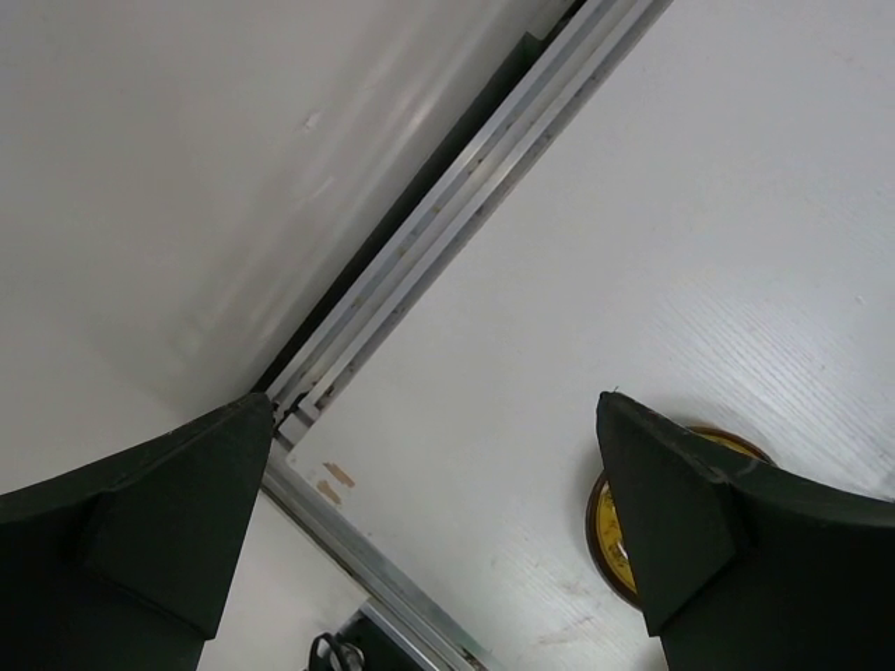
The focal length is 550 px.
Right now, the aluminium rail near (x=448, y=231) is 31.9 centimeters from the gripper tips.
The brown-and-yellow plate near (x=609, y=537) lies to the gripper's right.
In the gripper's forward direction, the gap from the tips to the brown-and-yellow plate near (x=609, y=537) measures 6.6 centimeters.
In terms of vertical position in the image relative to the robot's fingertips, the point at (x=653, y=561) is further down.
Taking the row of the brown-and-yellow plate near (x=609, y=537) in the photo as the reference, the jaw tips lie above it.
